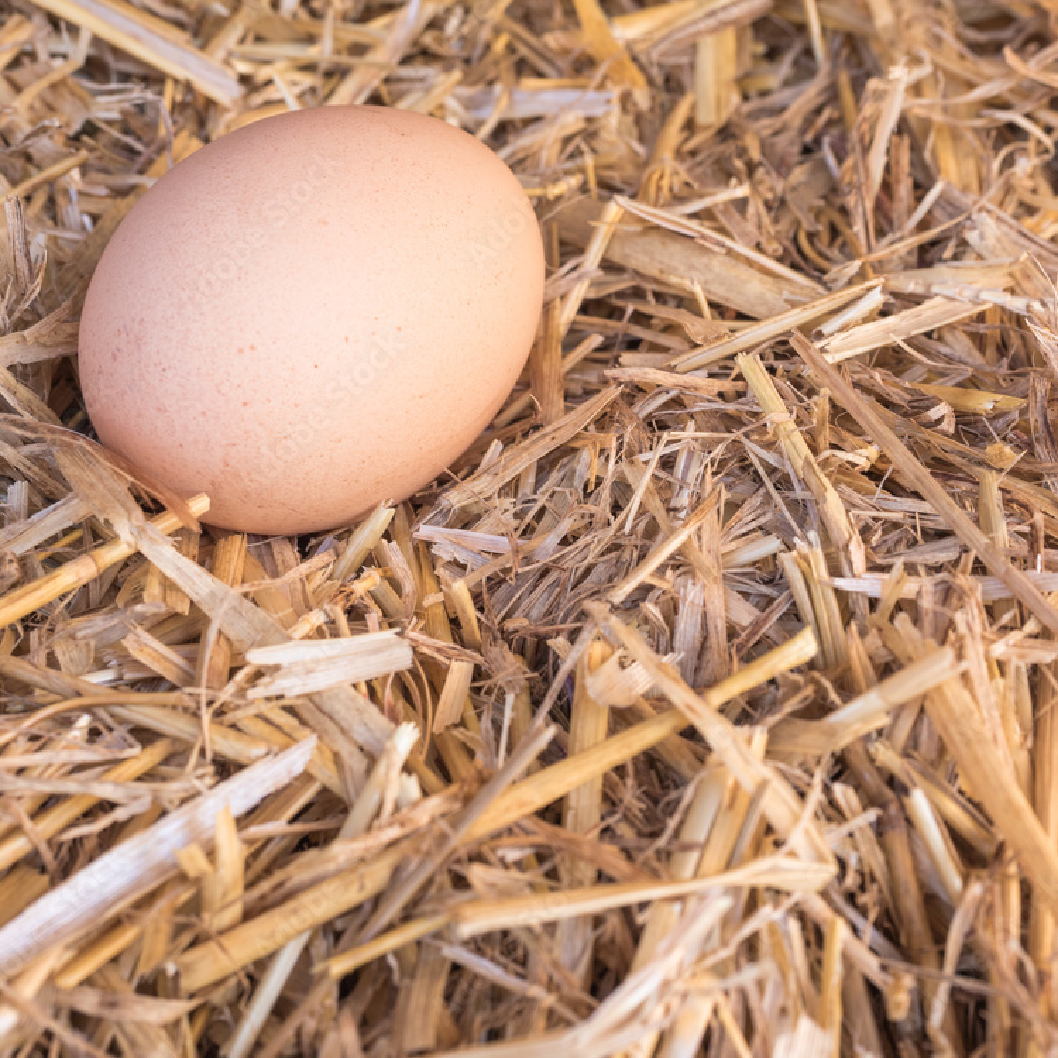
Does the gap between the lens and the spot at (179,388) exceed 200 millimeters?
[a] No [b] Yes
a
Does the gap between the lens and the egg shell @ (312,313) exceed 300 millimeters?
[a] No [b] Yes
a
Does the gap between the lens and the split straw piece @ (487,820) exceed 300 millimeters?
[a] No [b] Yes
a
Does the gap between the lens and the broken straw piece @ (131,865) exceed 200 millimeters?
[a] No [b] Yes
a
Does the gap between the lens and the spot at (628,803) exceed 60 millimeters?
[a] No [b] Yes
b
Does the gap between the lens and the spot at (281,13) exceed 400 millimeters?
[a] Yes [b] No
b
